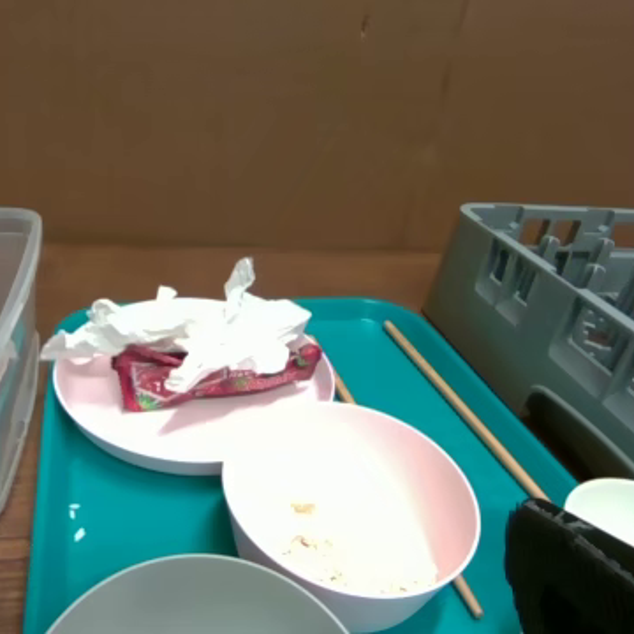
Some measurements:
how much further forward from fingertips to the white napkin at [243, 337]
~265 mm
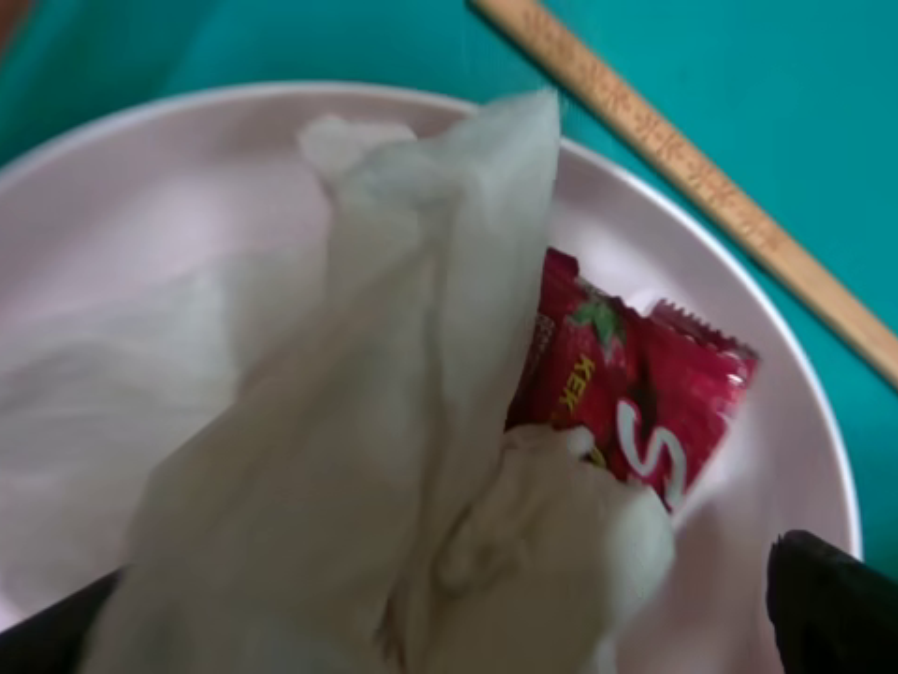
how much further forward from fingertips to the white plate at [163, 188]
~26 mm
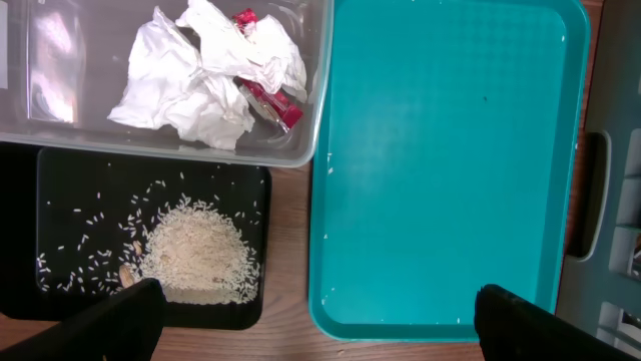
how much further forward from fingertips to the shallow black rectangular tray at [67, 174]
~250 mm
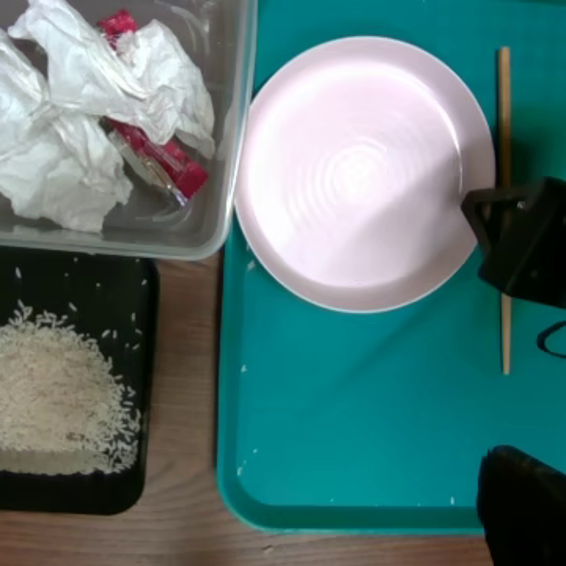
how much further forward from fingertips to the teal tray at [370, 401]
~242 mm
